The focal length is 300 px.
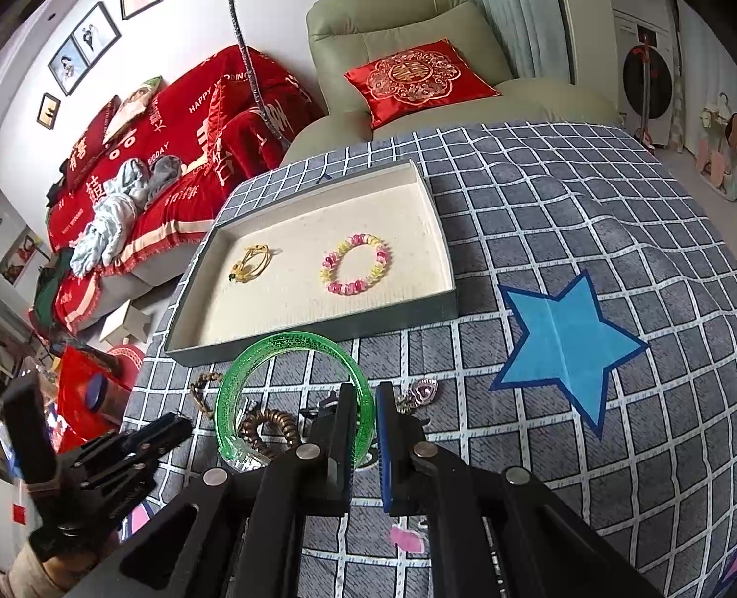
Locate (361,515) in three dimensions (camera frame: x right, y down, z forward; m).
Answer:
(-0.004, 0.137, 0.157)

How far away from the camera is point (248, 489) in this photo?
2.34 inches

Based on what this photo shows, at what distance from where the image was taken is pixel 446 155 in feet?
1.244

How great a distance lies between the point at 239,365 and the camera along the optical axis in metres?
0.134

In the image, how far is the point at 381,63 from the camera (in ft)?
2.673

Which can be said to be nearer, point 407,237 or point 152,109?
point 407,237

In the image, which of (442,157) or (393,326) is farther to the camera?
(442,157)

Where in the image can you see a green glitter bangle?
(293,394)

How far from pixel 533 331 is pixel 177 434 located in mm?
284

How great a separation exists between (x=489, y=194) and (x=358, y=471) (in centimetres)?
29.9

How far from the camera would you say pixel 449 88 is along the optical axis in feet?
2.384

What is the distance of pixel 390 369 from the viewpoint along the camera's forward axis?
0.217 m

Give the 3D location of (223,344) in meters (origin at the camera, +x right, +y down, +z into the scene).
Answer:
(-0.128, 0.039, 0.241)

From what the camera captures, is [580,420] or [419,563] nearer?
[419,563]

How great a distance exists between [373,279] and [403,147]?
285 mm

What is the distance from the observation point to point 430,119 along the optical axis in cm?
69.7

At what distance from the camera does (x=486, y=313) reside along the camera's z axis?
0.219m

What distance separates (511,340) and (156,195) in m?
1.591
